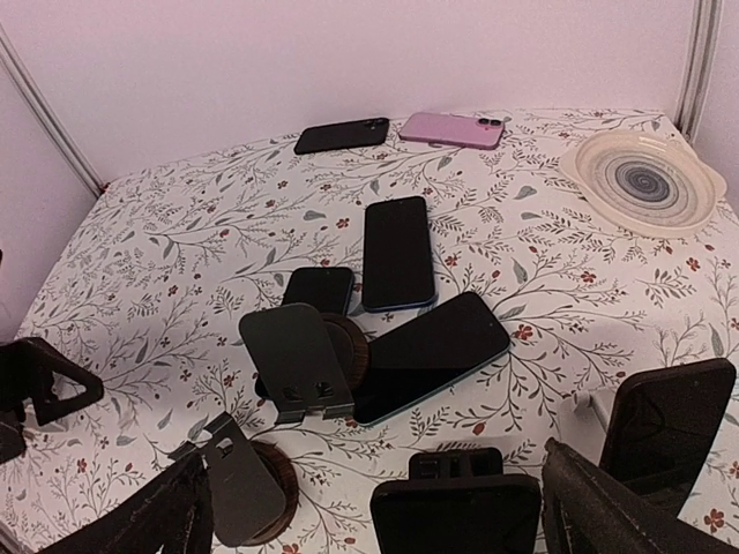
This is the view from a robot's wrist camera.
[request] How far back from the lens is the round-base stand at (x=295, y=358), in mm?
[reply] 289 millimetres
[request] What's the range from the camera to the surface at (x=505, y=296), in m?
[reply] 0.35 metres
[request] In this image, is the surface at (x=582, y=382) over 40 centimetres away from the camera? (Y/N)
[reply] N
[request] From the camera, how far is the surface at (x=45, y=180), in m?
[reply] 0.63 metres
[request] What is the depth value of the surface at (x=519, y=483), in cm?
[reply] 13 centimetres
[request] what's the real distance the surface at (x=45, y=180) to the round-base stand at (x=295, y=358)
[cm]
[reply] 78 centimetres
